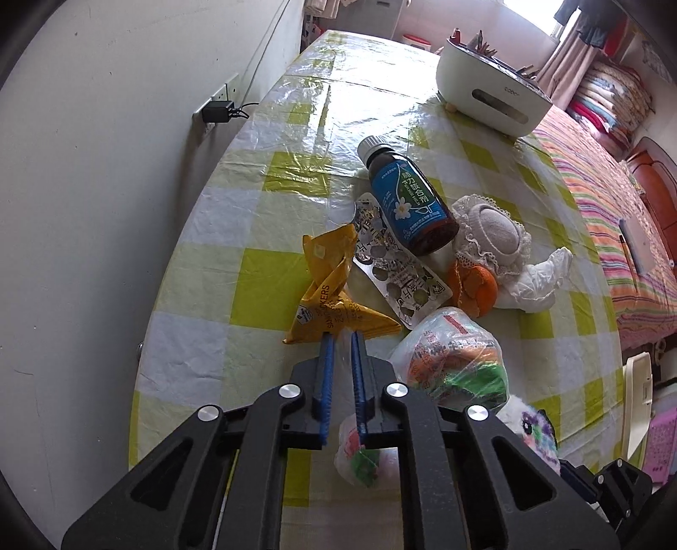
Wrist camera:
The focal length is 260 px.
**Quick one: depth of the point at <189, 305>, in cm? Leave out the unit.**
15.1

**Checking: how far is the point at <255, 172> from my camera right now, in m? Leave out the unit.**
0.209

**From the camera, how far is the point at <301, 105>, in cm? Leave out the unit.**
27.3

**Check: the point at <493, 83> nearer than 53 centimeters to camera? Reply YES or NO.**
YES

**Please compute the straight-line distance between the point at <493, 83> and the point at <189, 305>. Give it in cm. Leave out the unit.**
46.5

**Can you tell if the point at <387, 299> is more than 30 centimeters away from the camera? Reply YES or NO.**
NO

